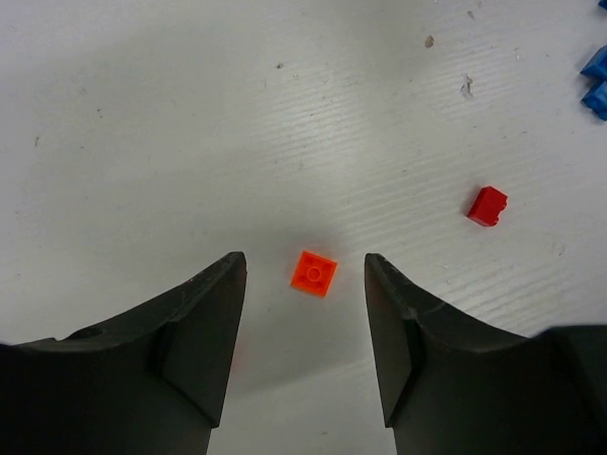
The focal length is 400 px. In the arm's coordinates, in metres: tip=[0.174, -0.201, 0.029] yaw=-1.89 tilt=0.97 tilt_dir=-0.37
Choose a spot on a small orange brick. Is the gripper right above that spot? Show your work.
Small orange brick: at (314, 272)
Where the gripper would land: (309, 260)
Error right in the picture ≈ 0.003 m
Error up in the picture ≈ -0.005 m
Picture right, in the arm's axes = (cos(yaw), sin(yaw)) = (cos(-1.89), sin(-1.89)) = (-0.314, -0.949)
Picture up, in the arm's axes = (-sin(yaw), cos(yaw)) = (0.949, -0.314)
Move = error right * picture right + error up * picture up = 0.003 * (-0.314, -0.949) + (-0.005) * (0.949, -0.314) = (-0.006, -0.001) m
Target = tip + move = (0.174, -0.201) + (-0.006, -0.001) = (0.168, -0.202) m
Length of the move = sqrt((-0.006)^2 + (-0.001)^2) = 0.006 m
Lined up (within 0.02 m)? 0.006 < 0.02, so yes
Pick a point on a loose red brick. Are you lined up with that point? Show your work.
Loose red brick: at (488, 205)
Where the gripper would land: (309, 260)
Error right in the picture ≈ 0.080 m
Error up in the picture ≈ 0.023 m
Picture right, in the arm's axes = (cos(yaw), sin(yaw)) = (cos(-1.89), sin(-1.89)) = (-0.314, -0.949)
Picture up, in the arm's axes = (-sin(yaw), cos(yaw)) = (0.949, -0.314)
Move = error right * picture right + error up * picture up = 0.080 * (-0.314, -0.949) + 0.023 * (0.949, -0.314) = (-0.003, -0.083) m
Target = tip + move = (0.174, -0.201) + (-0.003, -0.083) = (0.171, -0.284) m
Length of the move = sqrt((-0.003)^2 + (-0.083)^2) = 0.083 m
Lined up (within 0.02 m)? 0.083 >= 0.02, so no
